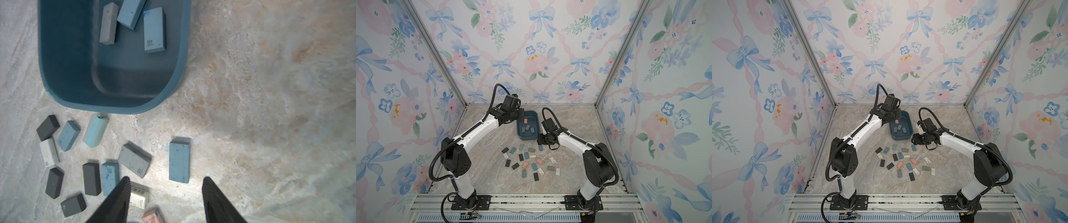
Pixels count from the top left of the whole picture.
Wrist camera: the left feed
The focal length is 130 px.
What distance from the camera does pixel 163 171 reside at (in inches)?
6.93

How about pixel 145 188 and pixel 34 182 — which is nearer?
pixel 145 188

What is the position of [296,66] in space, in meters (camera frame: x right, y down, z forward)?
(0.118, -0.042, 0.140)

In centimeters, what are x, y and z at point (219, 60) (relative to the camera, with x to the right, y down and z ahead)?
(4.7, -5.5, 15.4)

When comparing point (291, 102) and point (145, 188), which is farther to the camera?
point (145, 188)

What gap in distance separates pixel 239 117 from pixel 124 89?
15.1cm

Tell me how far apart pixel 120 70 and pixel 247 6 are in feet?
0.548

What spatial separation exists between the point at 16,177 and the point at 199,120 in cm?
40.2

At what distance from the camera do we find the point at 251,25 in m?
0.145

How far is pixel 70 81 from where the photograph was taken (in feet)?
0.501

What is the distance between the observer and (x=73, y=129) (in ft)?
0.641

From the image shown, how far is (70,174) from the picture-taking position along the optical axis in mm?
214

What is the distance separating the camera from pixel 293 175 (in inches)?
5.72

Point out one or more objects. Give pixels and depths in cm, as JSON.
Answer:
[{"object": "marble", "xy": [251, 114], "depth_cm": 15.0}, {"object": "blue eraser", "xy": [180, 161], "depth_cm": 16.1}]

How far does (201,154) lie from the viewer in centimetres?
16.4

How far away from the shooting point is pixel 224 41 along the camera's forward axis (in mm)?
152

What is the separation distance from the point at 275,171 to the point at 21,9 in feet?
1.571

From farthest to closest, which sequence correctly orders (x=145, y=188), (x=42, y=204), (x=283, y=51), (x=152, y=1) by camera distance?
1. (x=42, y=204)
2. (x=145, y=188)
3. (x=152, y=1)
4. (x=283, y=51)
